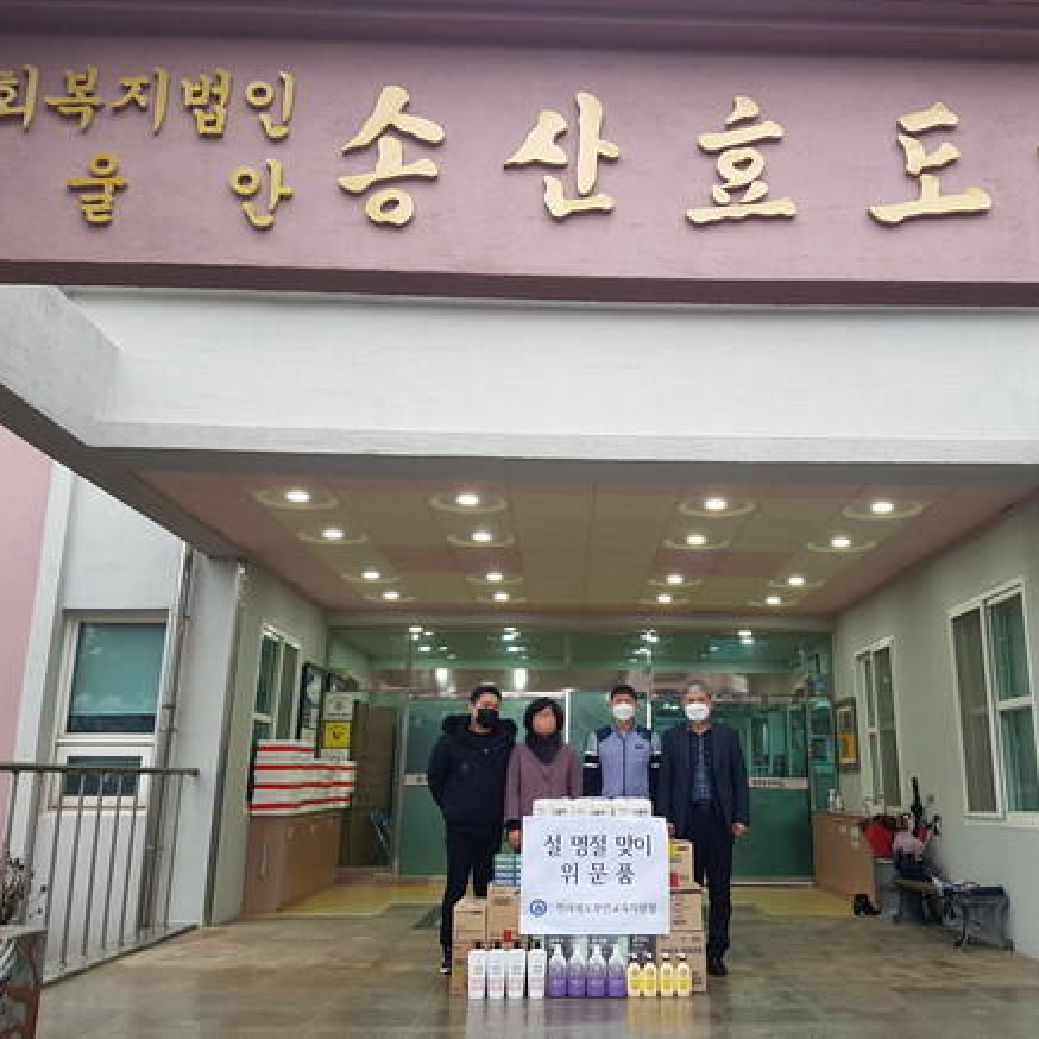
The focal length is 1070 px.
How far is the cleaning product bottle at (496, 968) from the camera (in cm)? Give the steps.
Edges: (497, 945), (495, 999)
Real size ≈ 29.0 cm
Size in pixels = √((497 − 495)² + (999 − 945)²) = 54 px
Depth = focal length × real size / size in pixels = 1070 × 29.0 / 54 = 574.6 cm
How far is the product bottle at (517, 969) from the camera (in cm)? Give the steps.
Edges: (516, 939), (514, 999)
Real size ≈ 31.7 cm
Size in pixels = √((516 − 514)² + (999 − 939)²) = 60 px
Depth = focal length × real size / size in pixels = 1070 × 31.7 / 60 = 565.3 cm
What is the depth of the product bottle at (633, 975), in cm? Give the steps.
Edges: (634, 958), (635, 998)
Real size ≈ 21.4 cm
Size in pixels = √((635 − 634)² + (998 − 958)²) = 40 px
Depth = focal length × real size / size in pixels = 1070 × 21.4 / 40 = 572.5 cm
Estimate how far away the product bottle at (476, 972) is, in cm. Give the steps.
Edges: (478, 945), (476, 999)
Real size ≈ 28.7 cm
Size in pixels = √((478 − 476)² + (999 − 945)²) = 54 px
Depth = focal length × real size / size in pixels = 1070 × 28.7 / 54 = 568.7 cm
